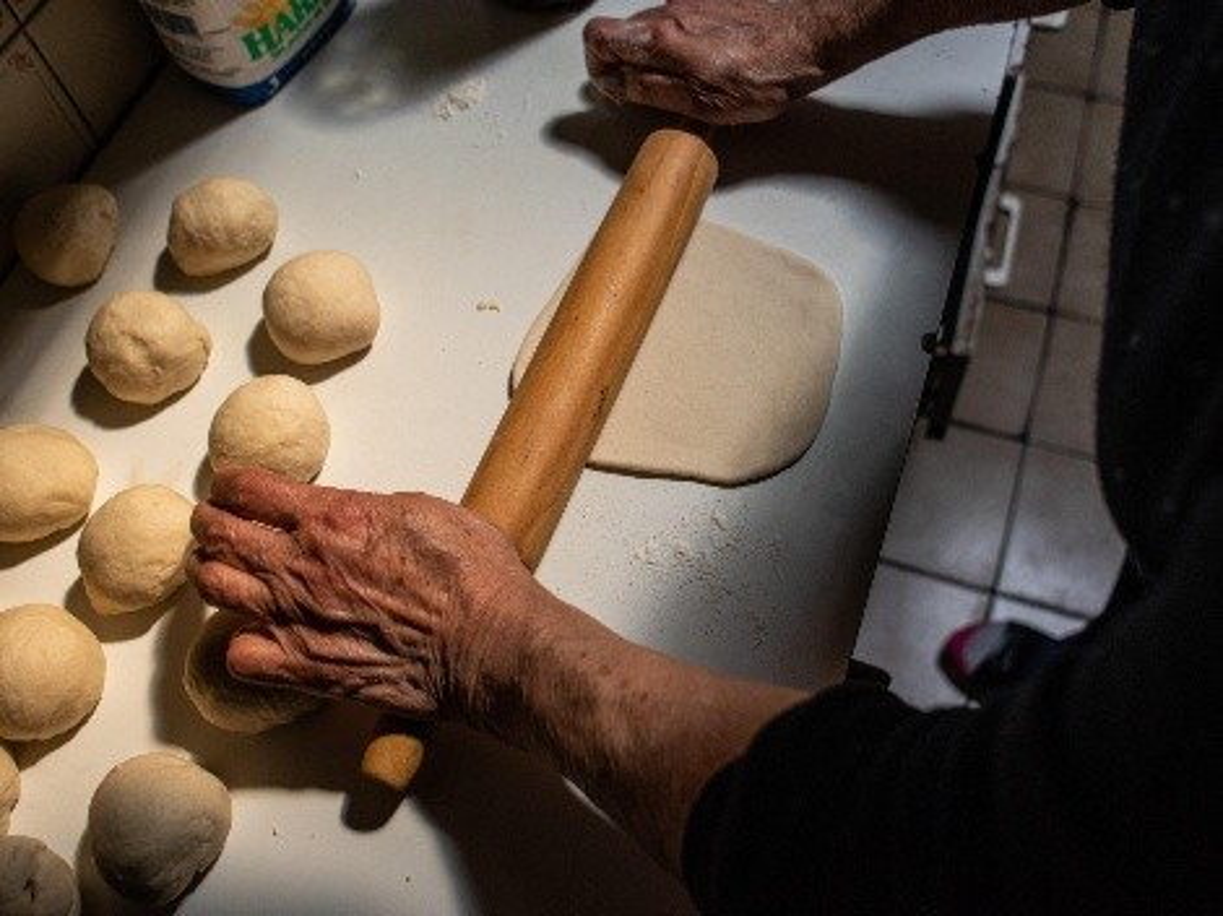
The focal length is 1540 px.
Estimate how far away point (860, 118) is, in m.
1.071
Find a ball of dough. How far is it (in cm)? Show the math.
Pixel: (235, 693)
Edges: (191, 649), (282, 724)
Size in pixels = √((282 - 191)² + (724 - 649)²) = 118 px
True size ≈ 6.5 cm
Depth = focal length × true size / size in pixels = 1540 × 6.5 / 118 = 84.8 cm
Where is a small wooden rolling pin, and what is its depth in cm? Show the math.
Pixel: (576, 376)
Edges: (383, 781), (690, 136)
Size in pixels = √((690 - 383)² + (781 - 136)²) = 714 px
True size ≈ 42.4 cm
Depth = focal length × true size / size in pixels = 1540 × 42.4 / 714 = 91.5 cm
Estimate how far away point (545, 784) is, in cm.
86.5
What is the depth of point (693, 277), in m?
1.002
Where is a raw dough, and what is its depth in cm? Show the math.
Pixel: (724, 365)
Edges: (620, 469), (818, 269)
Size in pixels = √((818 - 620)² + (469 - 269)²) = 281 px
True size ≈ 17.6 cm
Depth = focal length × true size / size in pixels = 1540 × 17.6 / 281 = 96.5 cm
